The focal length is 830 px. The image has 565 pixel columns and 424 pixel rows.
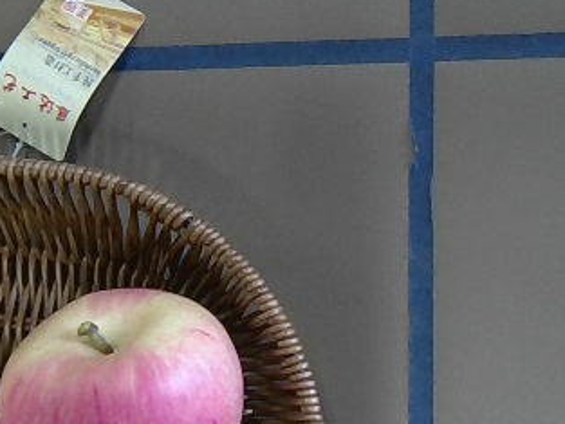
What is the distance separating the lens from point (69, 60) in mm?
363

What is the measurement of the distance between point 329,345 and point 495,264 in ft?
0.248

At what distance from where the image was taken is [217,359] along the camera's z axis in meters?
0.286

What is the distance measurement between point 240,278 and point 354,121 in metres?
0.085

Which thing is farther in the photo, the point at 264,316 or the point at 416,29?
the point at 416,29

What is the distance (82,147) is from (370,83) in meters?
0.127

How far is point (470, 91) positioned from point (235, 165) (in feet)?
0.333

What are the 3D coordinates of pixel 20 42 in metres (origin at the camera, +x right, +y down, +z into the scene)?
(-0.109, -0.071, 0.368)

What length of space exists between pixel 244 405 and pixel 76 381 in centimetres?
8.1

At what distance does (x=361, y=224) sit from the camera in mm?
341

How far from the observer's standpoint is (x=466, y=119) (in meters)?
0.333

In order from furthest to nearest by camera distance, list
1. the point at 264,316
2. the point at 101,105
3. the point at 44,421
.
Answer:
the point at 101,105, the point at 264,316, the point at 44,421

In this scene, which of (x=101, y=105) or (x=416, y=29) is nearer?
(x=416, y=29)

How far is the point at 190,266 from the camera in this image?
32.8cm

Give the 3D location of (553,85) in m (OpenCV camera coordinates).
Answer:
(0.108, -0.050, 0.326)

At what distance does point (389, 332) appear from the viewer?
0.337 meters

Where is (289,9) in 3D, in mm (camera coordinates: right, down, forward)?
(3, -84, 351)

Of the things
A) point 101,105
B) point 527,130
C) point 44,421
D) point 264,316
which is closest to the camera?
point 44,421

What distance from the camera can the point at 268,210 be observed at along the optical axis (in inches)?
13.77

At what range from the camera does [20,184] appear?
332 mm

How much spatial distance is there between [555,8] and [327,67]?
3.71 inches

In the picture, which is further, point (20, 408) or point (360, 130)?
point (360, 130)

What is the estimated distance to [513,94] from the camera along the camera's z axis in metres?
0.329
